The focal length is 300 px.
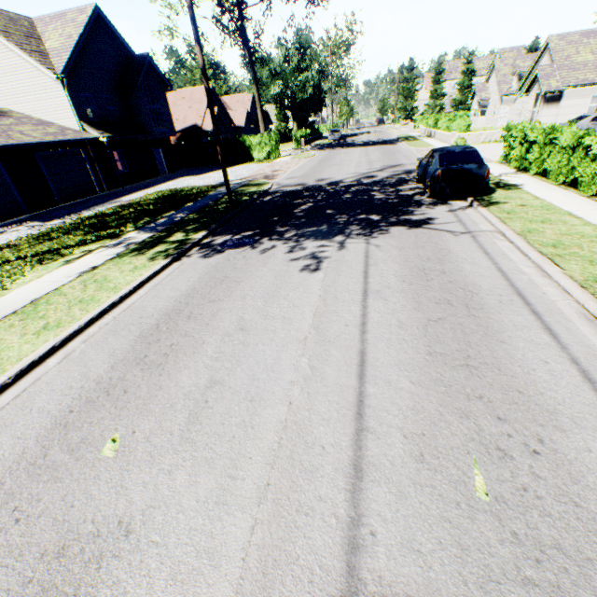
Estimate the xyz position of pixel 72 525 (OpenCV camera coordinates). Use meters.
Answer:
(-2.11, 2.12, 2.79)

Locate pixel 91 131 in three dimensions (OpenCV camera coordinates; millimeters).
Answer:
(-14038, -11313, 20281)

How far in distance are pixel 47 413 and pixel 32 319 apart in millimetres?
3131

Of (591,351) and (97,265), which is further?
(97,265)

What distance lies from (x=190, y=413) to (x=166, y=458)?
0.58 meters

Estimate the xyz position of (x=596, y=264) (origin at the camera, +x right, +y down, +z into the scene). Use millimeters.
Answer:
(5776, -660, 5785)

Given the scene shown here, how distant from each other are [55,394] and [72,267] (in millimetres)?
5642

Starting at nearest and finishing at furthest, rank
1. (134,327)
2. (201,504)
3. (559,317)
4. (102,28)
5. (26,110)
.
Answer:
(201,504)
(559,317)
(134,327)
(26,110)
(102,28)

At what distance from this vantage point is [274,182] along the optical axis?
60.0ft

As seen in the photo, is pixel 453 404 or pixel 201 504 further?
pixel 453 404

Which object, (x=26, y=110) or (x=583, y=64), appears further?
(x=583, y=64)

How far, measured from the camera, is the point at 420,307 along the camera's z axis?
530 centimetres

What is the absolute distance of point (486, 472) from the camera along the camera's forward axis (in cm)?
284

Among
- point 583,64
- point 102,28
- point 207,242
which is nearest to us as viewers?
point 207,242

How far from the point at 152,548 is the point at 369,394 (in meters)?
2.64

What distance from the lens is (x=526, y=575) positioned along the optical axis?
2203 millimetres

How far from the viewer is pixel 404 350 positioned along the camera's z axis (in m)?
4.39

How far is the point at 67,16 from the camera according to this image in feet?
67.7

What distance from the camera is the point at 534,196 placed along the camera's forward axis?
1010 cm

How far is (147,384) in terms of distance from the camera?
4.30m

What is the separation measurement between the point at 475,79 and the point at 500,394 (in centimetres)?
9895

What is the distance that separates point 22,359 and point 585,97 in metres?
41.7

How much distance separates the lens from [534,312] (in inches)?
192
